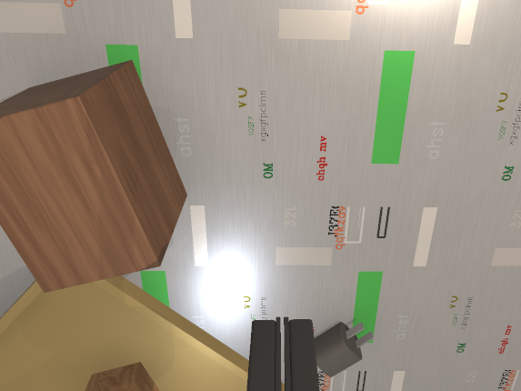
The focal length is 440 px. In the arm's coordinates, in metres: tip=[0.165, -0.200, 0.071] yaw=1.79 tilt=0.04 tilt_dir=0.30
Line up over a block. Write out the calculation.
Block: at (86, 178)
Going straight down, the gripper lands at: (279, 144)
Offset right in the picture ≈ -0.089 m
Offset up in the picture ≈ 0.015 m (measured in the arm's xy plane; from this camera angle, the point appears below the landing spot)
Picture right, in the arm's axes = (cos(yaw), sin(yaw)) = (cos(1.79), sin(1.79)) = (-0.217, 0.976)
Picture up, in the arm's axes = (-sin(yaw), cos(yaw)) = (-0.976, -0.217)
Move = offset right × picture right + offset up × picture up = -0.089 × (-0.217, 0.976) + 0.015 × (-0.976, -0.217) = (0.005, -0.090) m
New position = tip + move = (0.165, -0.200) + (0.005, -0.090) = (0.170, -0.290) m
Length of the move = √(0.005² + (-0.090)²) = 0.090 m
Lined up before the move (within 0.02 m)? 0.090 ≥ 0.02, so no
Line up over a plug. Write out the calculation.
Plug: at (339, 347)
Going straight down, the gripper lands at: (279, 144)
Offset right in the picture ≈ 0.043 m
Offset up in the picture ≈ -0.153 m
Picture right, in the arm's axes = (cos(yaw), sin(yaw)) = (cos(1.79), sin(1.79)) = (-0.217, 0.976)
Picture up, in the arm's axes = (-sin(yaw), cos(yaw)) = (-0.976, -0.217)
Move = offset right × picture right + offset up × picture up = 0.043 × (-0.217, 0.976) + (-0.153) × (-0.976, -0.217) = (0.140, 0.075) m
New position = tip + move = (0.165, -0.200) + (0.140, 0.075) = (0.305, -0.125) m
Length of the move = √(0.140² + 0.075²) = 0.159 m
Lined up before the move (within 0.02 m)? 0.159 ≥ 0.02, so no
